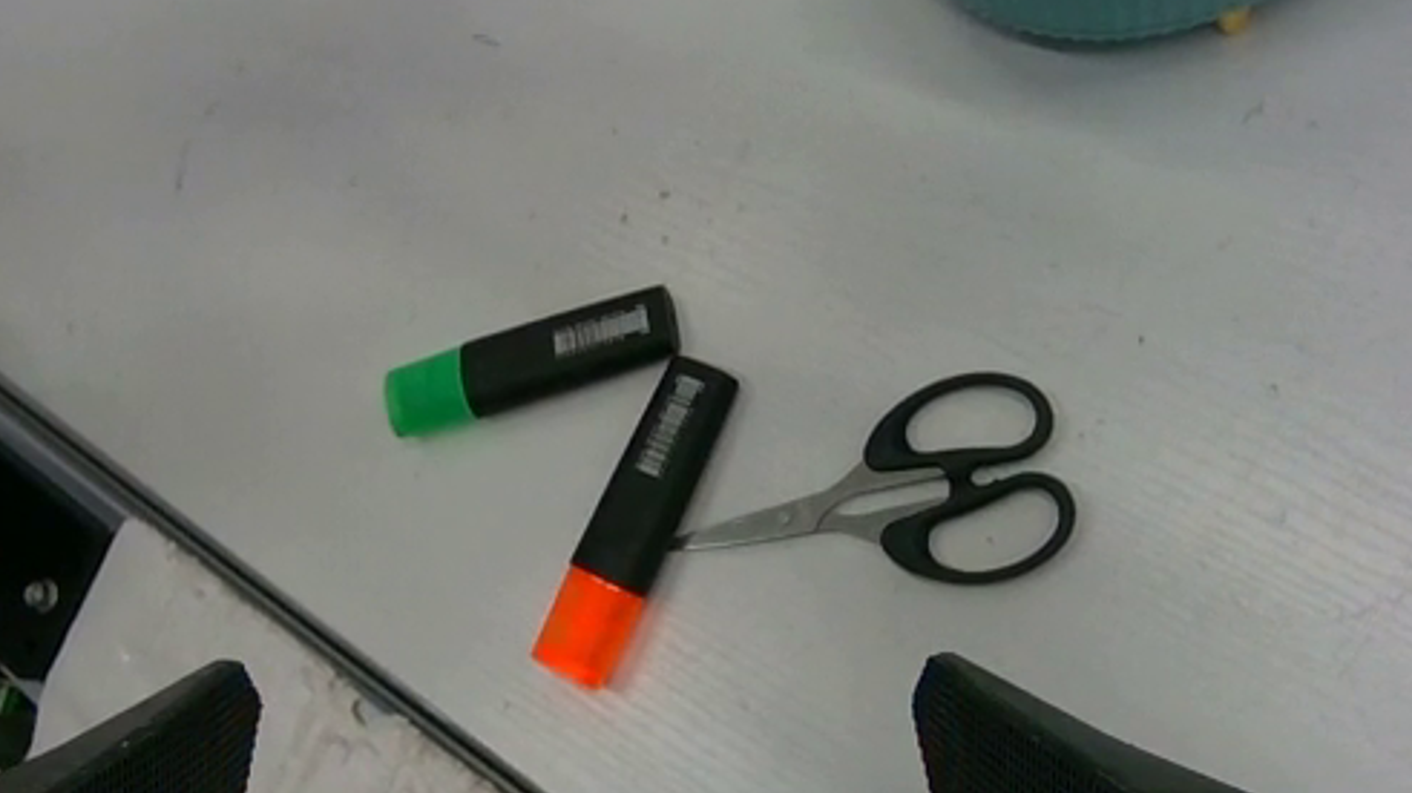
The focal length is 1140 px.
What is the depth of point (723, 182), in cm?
36.5
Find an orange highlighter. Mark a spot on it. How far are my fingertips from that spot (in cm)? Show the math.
Where the fingertips would meet: at (584, 659), depth ≈ 14.9 cm
Orange highlighter: at (639, 512), depth ≈ 34.2 cm
Forward = object depth − fingertip depth = 34.2 − 14.9 = 19.3 cm
Right of the fingertips ≈ 1.5 cm
Down from the fingertips ≈ -2.1 cm
Straight-line distance = √(forward² + right² + down²) = √(19.3² + 1.5² + (-2.1)²) = 19.5 cm
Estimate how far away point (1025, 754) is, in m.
0.113
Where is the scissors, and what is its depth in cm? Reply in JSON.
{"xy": [895, 464], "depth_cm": 31.8}
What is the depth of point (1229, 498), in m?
0.284
